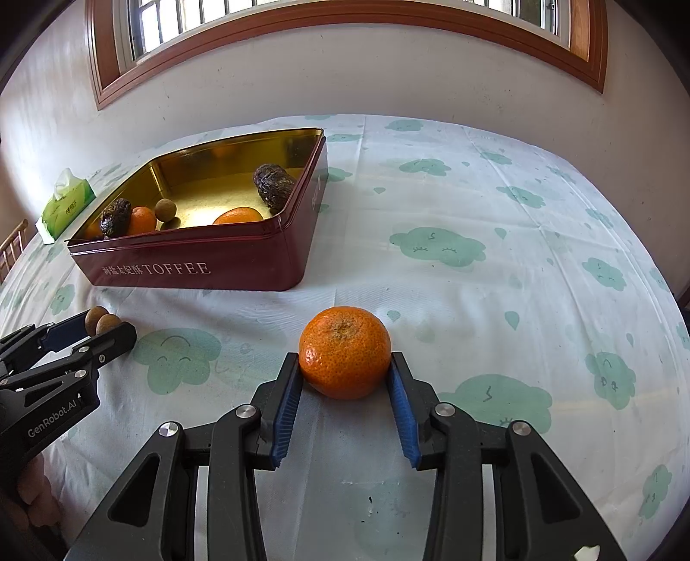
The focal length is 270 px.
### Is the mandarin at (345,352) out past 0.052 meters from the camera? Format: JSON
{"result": true}

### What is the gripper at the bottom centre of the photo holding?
It is holding an orange citrus fruit between its two jaws.

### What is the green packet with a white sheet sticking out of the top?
A pack of tissues

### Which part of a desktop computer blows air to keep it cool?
The fan

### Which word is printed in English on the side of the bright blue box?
The box is dark red rather than bright blue, and the word on its side is TOFFEE.

